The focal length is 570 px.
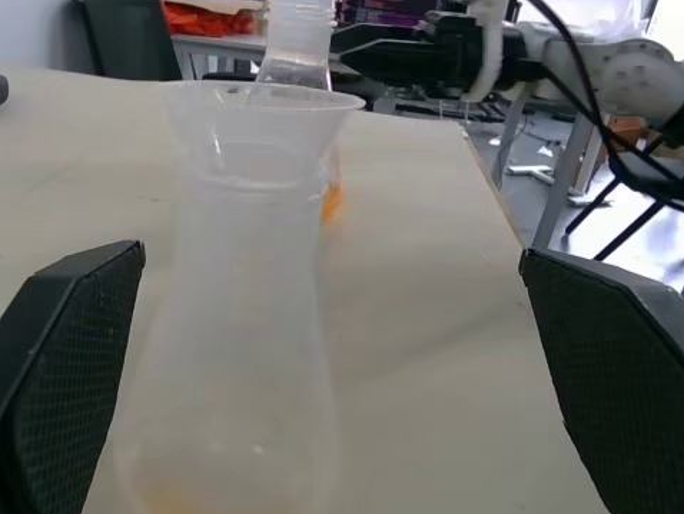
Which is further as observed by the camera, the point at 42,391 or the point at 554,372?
the point at 554,372

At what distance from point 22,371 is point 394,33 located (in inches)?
14.58

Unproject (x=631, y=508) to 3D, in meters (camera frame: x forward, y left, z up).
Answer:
(0.074, -0.036, -0.031)

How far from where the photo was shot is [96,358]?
0.075 meters

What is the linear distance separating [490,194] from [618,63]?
0.208 metres

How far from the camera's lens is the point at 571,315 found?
88 mm

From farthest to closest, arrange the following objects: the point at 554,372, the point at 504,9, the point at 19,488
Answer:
the point at 504,9 → the point at 554,372 → the point at 19,488

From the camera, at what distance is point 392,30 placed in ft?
1.251

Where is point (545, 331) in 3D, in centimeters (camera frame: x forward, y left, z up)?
(9.7, -3.3, -1.2)

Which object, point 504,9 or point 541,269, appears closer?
point 541,269

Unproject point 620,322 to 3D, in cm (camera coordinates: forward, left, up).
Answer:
(7.6, -3.6, -0.8)

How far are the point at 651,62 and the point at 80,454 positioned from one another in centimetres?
43.6

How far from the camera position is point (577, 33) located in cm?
40.0

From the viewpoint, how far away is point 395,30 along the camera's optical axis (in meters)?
0.382

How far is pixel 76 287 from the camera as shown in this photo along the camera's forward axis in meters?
0.070

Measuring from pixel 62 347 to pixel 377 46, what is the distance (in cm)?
34.7

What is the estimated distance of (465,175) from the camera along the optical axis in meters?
0.629

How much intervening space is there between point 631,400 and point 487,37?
355mm

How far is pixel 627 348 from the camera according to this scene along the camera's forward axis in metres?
0.074

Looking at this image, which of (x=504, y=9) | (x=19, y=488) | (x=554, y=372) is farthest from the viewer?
(x=504, y=9)

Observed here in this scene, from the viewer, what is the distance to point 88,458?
0.072 meters
